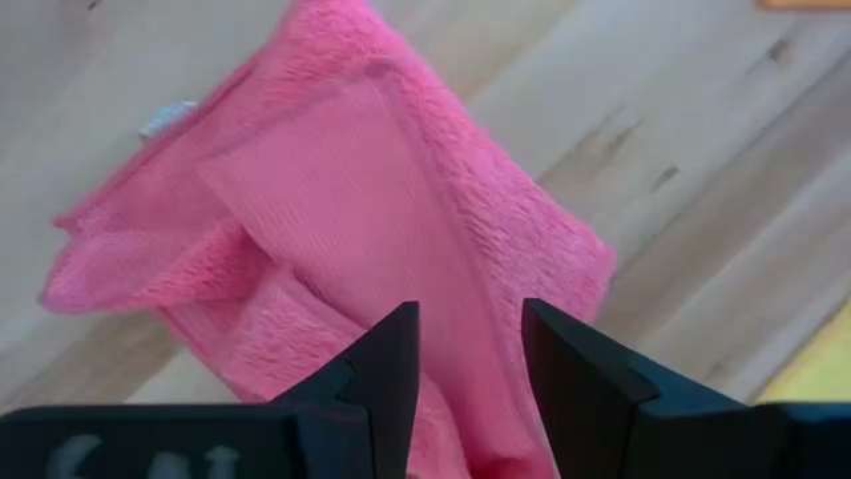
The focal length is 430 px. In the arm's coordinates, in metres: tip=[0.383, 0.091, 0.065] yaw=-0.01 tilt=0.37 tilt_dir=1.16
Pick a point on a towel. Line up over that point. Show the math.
Towel: at (323, 204)
Going straight down, the gripper lands at: (442, 297)
Offset right in the picture ~ -0.040 m
Offset up in the picture ~ 0.032 m
Picture right, in the arm's axes = (cos(yaw), sin(yaw)) = (cos(-0.01), sin(-0.01)) = (1.000, -0.010)
Picture up, in the arm's axes = (-sin(yaw), cos(yaw)) = (0.010, 1.000)
Move = offset right * picture right + offset up * picture up = -0.040 * (1.000, -0.010) + 0.032 * (0.010, 1.000) = (-0.040, 0.032) m
New position = tip + move = (0.383, 0.091) + (-0.040, 0.032) = (0.343, 0.123) m
Distance to move = sqrt((-0.040)**2 + 0.032**2) = 0.051 m
Already lined up (within 0.02 m)? 0.051 >= 0.02, so no
